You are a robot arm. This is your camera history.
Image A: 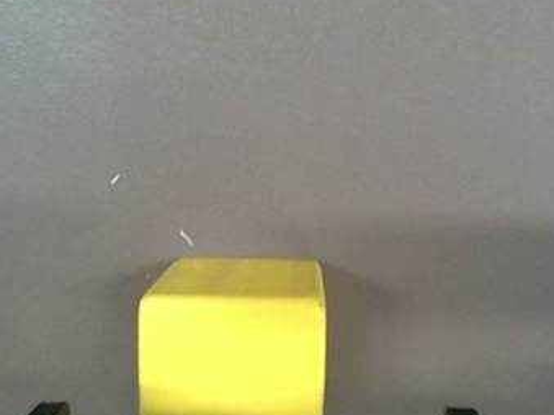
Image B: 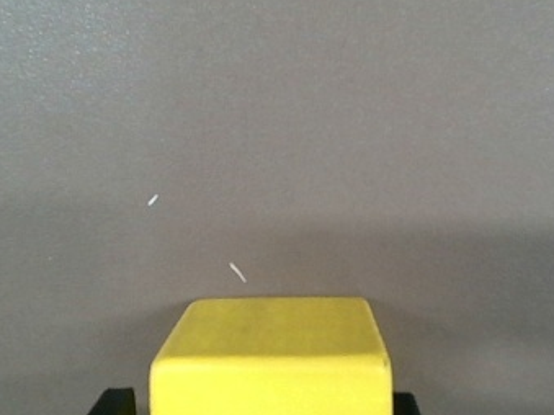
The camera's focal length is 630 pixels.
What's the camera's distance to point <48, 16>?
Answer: Close to 17 cm.
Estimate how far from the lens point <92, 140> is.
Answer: About 17 cm.
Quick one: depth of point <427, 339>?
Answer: Point <427, 339> sits about 18 cm away.
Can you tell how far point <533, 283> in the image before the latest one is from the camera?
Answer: About 21 cm from the camera.
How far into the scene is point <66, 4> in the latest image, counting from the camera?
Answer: Approximately 17 cm.
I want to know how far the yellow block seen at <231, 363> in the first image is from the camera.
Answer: Approximately 17 cm.
